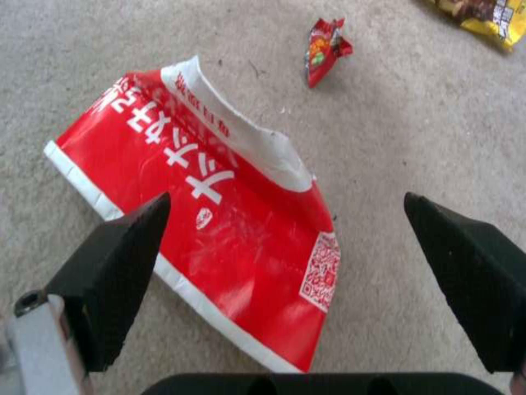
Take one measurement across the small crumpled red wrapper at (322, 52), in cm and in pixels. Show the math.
True size ≈ 4.4 cm
Edge pixels: (306, 53), (352, 52)
Size in pixels = √((352 − 306)² + (53 − 52)²) = 46 px
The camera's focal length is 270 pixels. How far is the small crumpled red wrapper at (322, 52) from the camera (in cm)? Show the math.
Distance from the camera = focal length × true size ÷ size in pixels = 270 × 4.4 ÷ 46 = 25.8 cm
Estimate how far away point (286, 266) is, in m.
0.144
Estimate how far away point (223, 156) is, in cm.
14.7
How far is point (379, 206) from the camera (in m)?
0.217
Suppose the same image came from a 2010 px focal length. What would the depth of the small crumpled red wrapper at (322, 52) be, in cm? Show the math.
Distance from the camera = focal length × true size ÷ size in pixels = 2010 × 4.4 ÷ 46 = 192.3 cm
